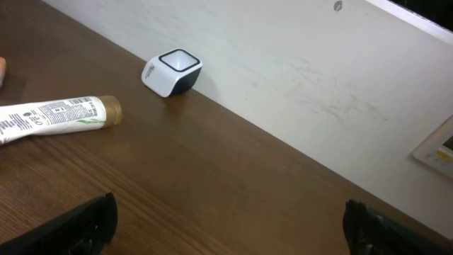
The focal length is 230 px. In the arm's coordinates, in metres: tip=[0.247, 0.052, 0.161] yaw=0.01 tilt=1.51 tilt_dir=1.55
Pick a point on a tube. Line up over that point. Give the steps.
Tube: at (85, 113)
Where the gripper would land: below the picture
Gap right in the picture ≈ -0.147 m
Gap up in the picture ≈ 0.209 m
Picture right, in the arm's axes = (cos(yaw), sin(yaw)) = (cos(0.01), sin(0.01)) = (1.000, 0.010)
Picture up, in the arm's axes = (-sin(yaw), cos(yaw)) = (-0.010, 1.000)
Move = gap right * picture right + gap up * picture up = -0.147 * (1.000, 0.010) + 0.209 * (-0.010, 1.000) = (-0.149, 0.208) m
New position = tip + move = (0.247, 0.052) + (-0.149, 0.208) = (0.098, 0.260) m
Length of the move = sqrt((-0.149)^2 + 0.208^2) = 0.256 m
Lined up already (within 0.02 m)? 0.256 >= 0.02, so no
